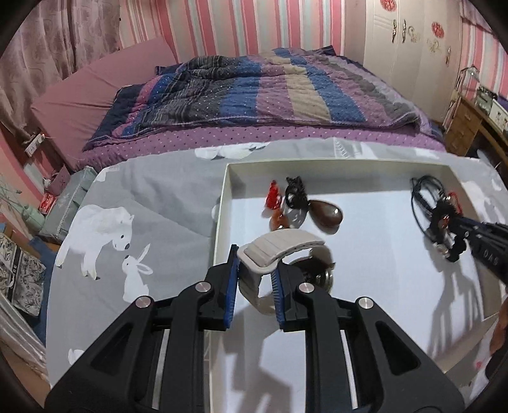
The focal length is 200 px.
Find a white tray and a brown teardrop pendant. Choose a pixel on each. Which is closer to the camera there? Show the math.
White tray: at (246, 360), depth ≈ 11.6 cm
Brown teardrop pendant: at (327, 214), depth ≈ 18.1 cm
Depths: 11.6 < 18.1
Answer: white tray
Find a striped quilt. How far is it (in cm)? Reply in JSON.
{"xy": [295, 86], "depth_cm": 93.1}
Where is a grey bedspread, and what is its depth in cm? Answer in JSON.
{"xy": [152, 246], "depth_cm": 18.3}
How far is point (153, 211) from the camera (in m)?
0.211
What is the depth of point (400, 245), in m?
0.159
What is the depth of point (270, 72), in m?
1.099
